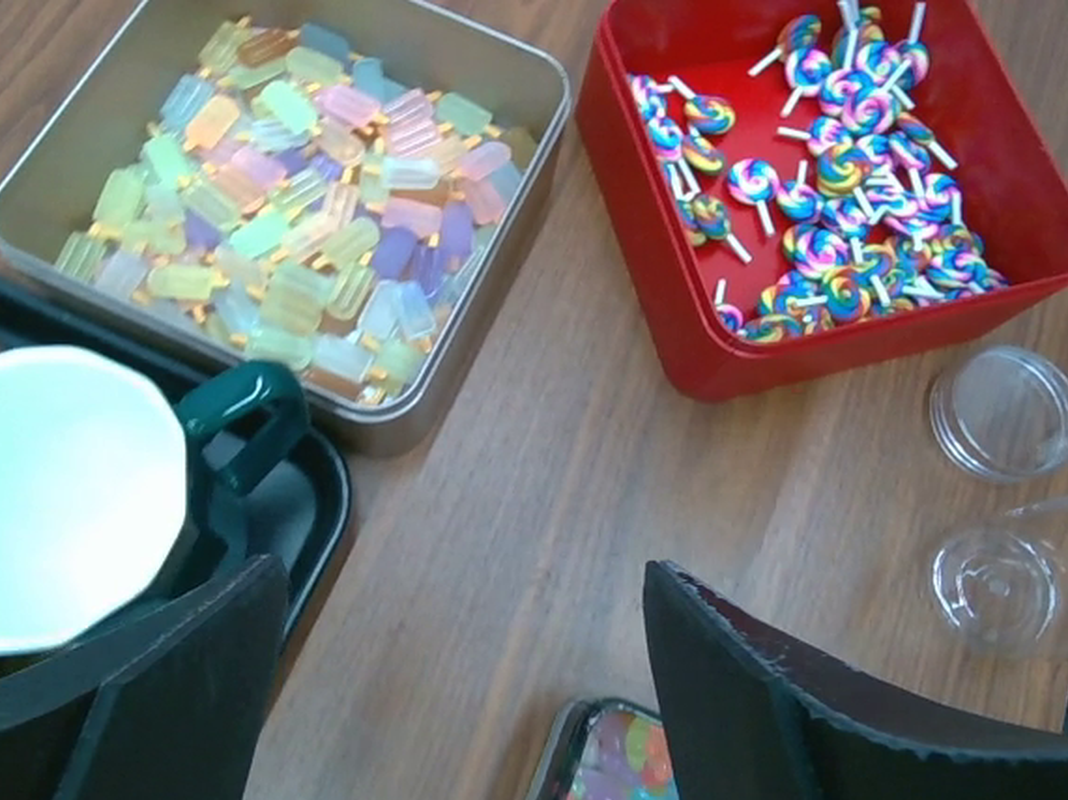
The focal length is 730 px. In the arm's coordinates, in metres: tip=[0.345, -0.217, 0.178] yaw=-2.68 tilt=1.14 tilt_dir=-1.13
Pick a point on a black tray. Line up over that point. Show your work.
Black tray: pixel (311, 541)
Spot straight below the gripper: (466, 627)
Error right in the picture ~ -0.065 m
Error up in the picture ~ 0.035 m
Picture right, in the arm's axes = (cos(yaw), sin(yaw)) = (cos(-2.68), sin(-2.68)) = (-0.895, -0.445)
Picture up, in the arm's axes = (-sin(yaw), cos(yaw)) = (0.445, -0.895)
Move = error right * picture right + error up * picture up = -0.065 * (-0.895, -0.445) + 0.035 * (0.445, -0.895) = (0.074, -0.002) m
Goal = tip + move = (0.345, -0.217) + (0.074, -0.002) = (0.419, -0.219) m
Distance to move = sqrt(0.074**2 + (-0.002)**2) = 0.074 m
Lined up already (within 0.02 m)? 0.074 >= 0.02, so no
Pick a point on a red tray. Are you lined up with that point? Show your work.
Red tray: pixel (706, 42)
Spot straight below the gripper: (466, 627)
Error right in the picture ~ 0.120 m
Error up in the picture ~ 0.293 m
Picture right, in the arm's axes = (cos(yaw), sin(yaw)) = (cos(-2.68), sin(-2.68)) = (-0.895, -0.445)
Picture up, in the arm's axes = (-sin(yaw), cos(yaw)) = (0.445, -0.895)
Move = error right * picture right + error up * picture up = 0.120 * (-0.895, -0.445) + 0.293 * (0.445, -0.895) = (0.023, -0.316) m
Goal = tip + move = (0.345, -0.217) + (0.023, -0.316) = (0.368, -0.533) m
Distance to move = sqrt(0.023**2 + (-0.316)**2) = 0.317 m
Lined up (within 0.02 m)? 0.317 >= 0.02, so no
